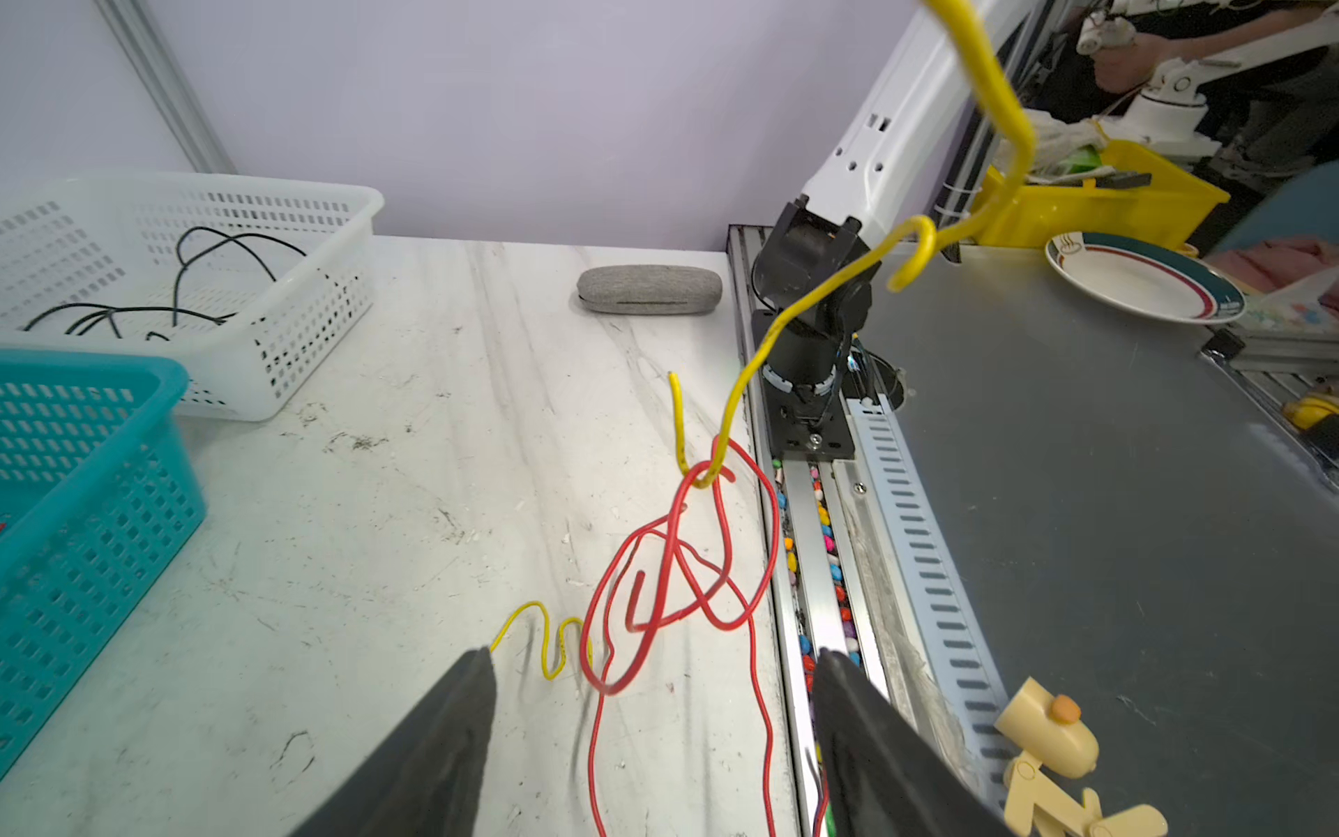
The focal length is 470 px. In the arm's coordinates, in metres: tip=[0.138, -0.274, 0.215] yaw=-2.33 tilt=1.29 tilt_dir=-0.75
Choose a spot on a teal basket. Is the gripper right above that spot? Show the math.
Teal basket: pixel (100, 492)
Going straight down, the gripper lands: below the image
Error right in the image: about -0.301 m
Error up in the image: about 0.128 m
Image right, in the arm's axes = (cos(yaw), sin(yaw)) = (cos(-2.33), sin(-2.33)) = (-0.688, -0.725)
Image up, in the arm's axes = (-sin(yaw), cos(yaw)) = (0.725, -0.688)
Move = error right * image right + error up * image up = -0.301 * (-0.688, -0.725) + 0.128 * (0.725, -0.688) = (0.300, 0.130) m
New position = tip + move = (0.138, -0.274) + (0.300, 0.130) = (0.438, -0.144) m
Length of the move = sqrt(0.300^2 + 0.130^2) = 0.327 m
Lined up (within 0.02 m)? 0.327 >= 0.02, so no
